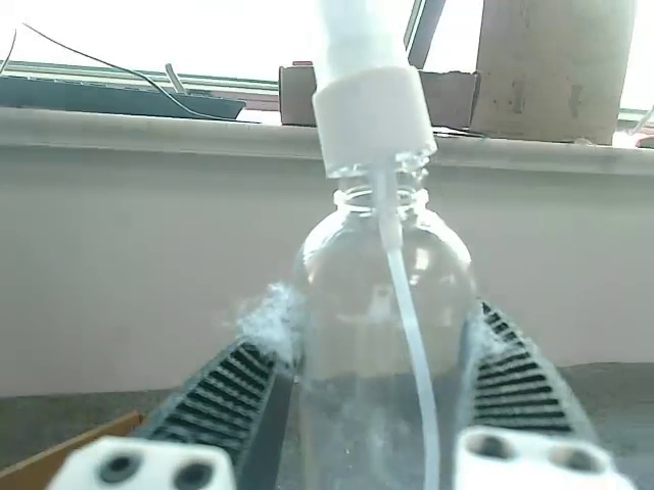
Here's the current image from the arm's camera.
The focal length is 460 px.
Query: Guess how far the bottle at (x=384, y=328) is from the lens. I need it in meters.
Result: 0.105
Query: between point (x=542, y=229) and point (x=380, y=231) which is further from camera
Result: point (x=542, y=229)
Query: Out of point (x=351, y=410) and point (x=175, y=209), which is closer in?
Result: point (x=351, y=410)
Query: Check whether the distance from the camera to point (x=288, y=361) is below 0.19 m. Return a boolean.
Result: true
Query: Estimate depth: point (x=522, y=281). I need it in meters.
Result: 0.521
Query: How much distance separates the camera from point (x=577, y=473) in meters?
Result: 0.070
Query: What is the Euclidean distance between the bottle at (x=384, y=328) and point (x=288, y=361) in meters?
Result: 0.025
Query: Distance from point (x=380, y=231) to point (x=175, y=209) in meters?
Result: 0.366
